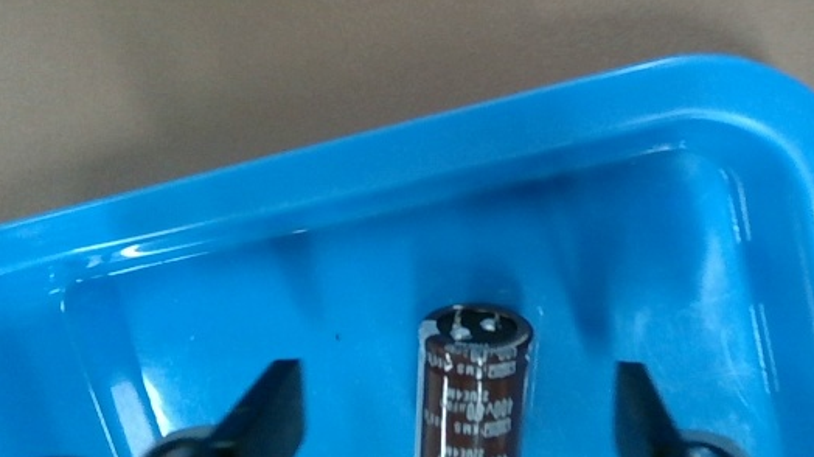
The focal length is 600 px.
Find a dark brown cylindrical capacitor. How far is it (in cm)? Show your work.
Pixel: (476, 345)
Opposite edges: (419, 406), (522, 409)
Apparent size = √((522 − 419)² + (409 − 406)²) = 103 px
Physical size ≈ 2.6 cm
Distance from the camera = focal length × physical size / apparent size = 600 × 2.6 / 103 = 15.1 cm
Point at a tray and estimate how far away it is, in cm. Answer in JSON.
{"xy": [671, 210], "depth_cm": 16.0}
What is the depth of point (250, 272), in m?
0.184
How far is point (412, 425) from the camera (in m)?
0.186
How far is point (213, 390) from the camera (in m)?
0.195
